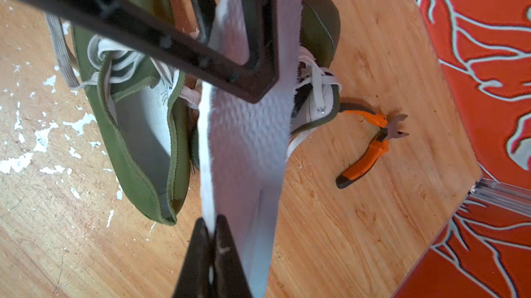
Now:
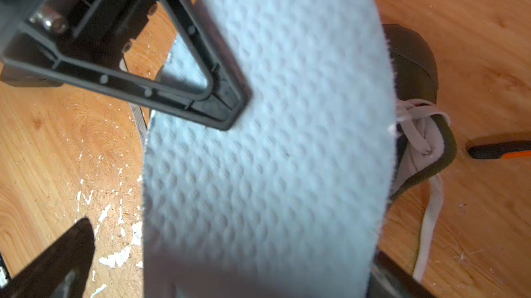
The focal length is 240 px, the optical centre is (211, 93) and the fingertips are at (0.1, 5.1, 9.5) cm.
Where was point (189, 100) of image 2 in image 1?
[237, 75]
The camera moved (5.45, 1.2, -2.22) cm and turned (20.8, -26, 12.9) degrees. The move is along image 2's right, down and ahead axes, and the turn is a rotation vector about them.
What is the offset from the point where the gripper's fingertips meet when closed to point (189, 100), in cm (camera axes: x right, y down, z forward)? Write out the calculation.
In image 1: (237, 75)
Lens distortion: small
Corrected for the turn = (237, 75) rotated by (-20.8, 26, -12.9) degrees = (371, 149)
Disparity in x = 371 - 189 = 182 px
Pixels from centre = 371 - 211 = 160 px
Depth = (focal length * move right - pixels from centre * move ahead) / disparity = (240 * 5.45 - 160 * (-2.22)) / 182 = (1308 - (-355.2)) / 182 = 1663.2 / 182 = 9.1 cm
Right of the camera = (x - centre x) * depth / focal length = (189 - 211) * 9.1 / 240 = -0.8 cm
Down from the camera = (y - centre y) * depth / focal length = (100 - 93) * 9.1 / 240 = 0.3 cm
Offset = (right, down, depth) - fingertips = (-0.8, 0.3, 9.1) - (0.1, 5.1, 9.5) = (-0.9, -4.8, -0.4) cm
Would closing now pinch that exact spot? no
